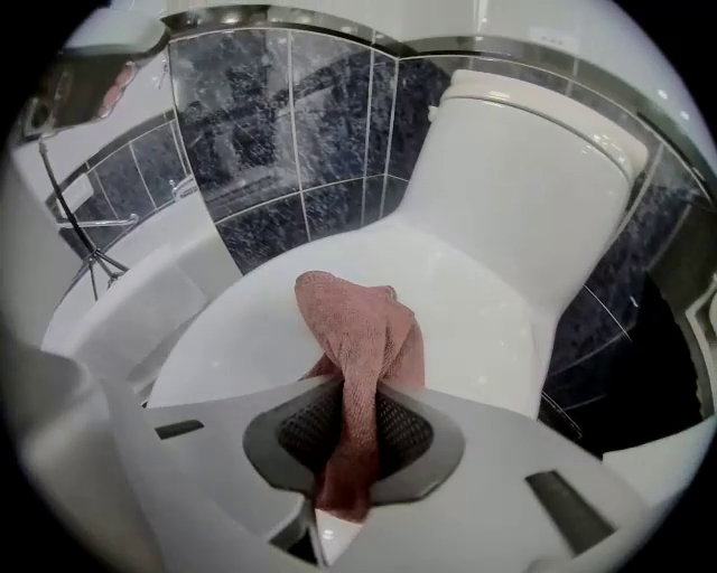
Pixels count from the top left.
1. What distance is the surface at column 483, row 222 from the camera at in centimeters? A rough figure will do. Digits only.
23
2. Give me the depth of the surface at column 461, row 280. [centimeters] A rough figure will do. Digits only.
22
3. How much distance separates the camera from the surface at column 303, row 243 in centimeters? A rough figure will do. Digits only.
51
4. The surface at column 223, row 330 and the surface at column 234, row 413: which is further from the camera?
surface at column 223, row 330
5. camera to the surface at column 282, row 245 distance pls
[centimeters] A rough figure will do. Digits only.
47
